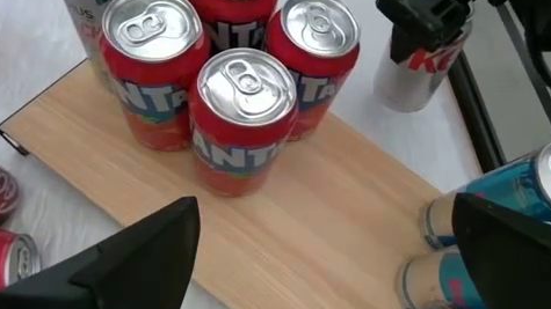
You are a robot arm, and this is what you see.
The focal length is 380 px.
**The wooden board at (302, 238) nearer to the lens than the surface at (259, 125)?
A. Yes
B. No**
B. No

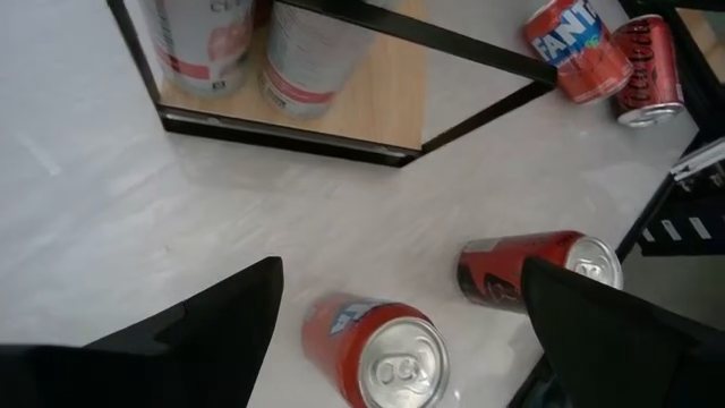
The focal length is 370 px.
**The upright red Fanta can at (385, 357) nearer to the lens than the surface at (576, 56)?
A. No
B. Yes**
B. Yes

